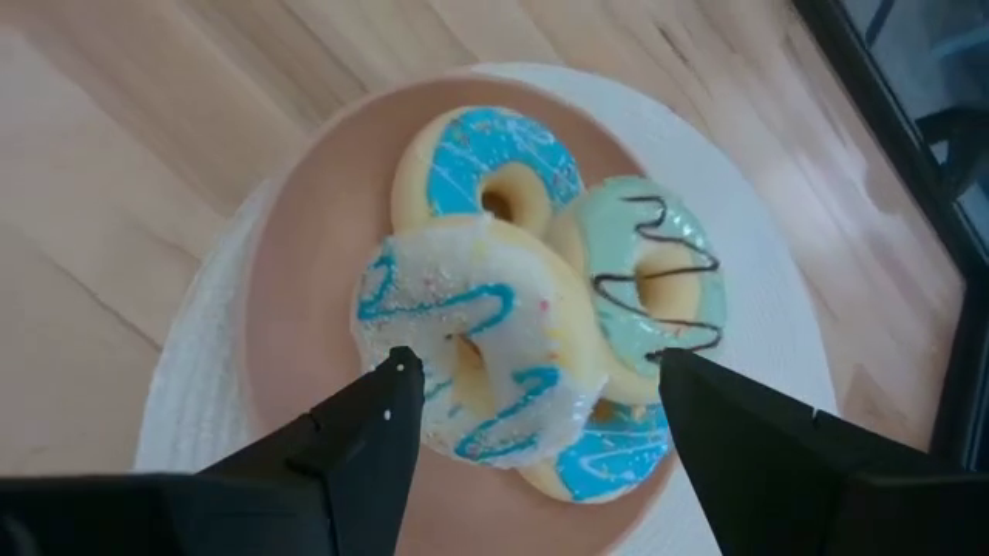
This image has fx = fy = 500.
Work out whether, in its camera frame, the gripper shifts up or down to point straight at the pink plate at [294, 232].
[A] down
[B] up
B
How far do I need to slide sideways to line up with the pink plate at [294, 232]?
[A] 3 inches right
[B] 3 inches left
B
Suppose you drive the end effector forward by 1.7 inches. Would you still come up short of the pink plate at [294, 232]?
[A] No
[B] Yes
B
